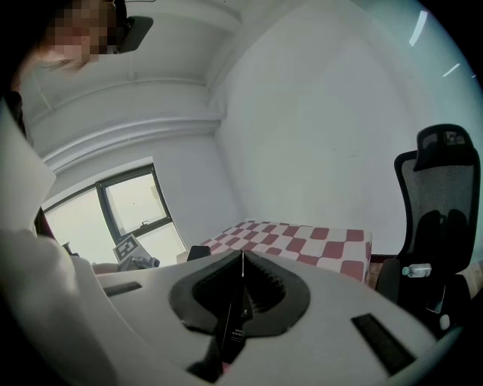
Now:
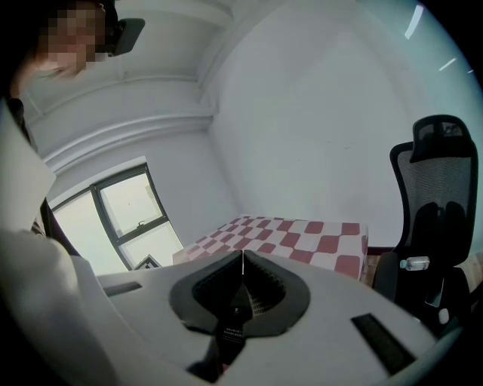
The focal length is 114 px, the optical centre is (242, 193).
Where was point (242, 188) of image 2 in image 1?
[247, 192]
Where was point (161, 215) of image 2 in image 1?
[165, 215]
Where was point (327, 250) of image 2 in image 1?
[333, 255]
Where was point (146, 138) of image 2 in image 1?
[153, 139]
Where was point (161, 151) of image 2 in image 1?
[168, 152]
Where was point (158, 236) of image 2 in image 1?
[161, 236]
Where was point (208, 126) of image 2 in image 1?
[215, 129]
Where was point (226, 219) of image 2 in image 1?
[231, 222]
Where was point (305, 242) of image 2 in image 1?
[310, 247]
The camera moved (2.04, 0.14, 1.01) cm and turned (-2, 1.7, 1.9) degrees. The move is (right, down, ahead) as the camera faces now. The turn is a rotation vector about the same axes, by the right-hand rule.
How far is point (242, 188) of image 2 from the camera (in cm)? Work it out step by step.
Same point in image 1: (247, 192)
Lens distortion: small
Corrected for the turn = (247, 192) rotated by (2, -1.7, -1.9) degrees = (244, 188)
Parallax in x = 244 - 242 = 2 px, too small to triangulate
Depth by eye ≈ 166.2 cm
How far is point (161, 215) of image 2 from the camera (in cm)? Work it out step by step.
Same point in image 1: (165, 215)
Lens distortion: too large to triangulate
Depth by eye ≈ 162.4 cm
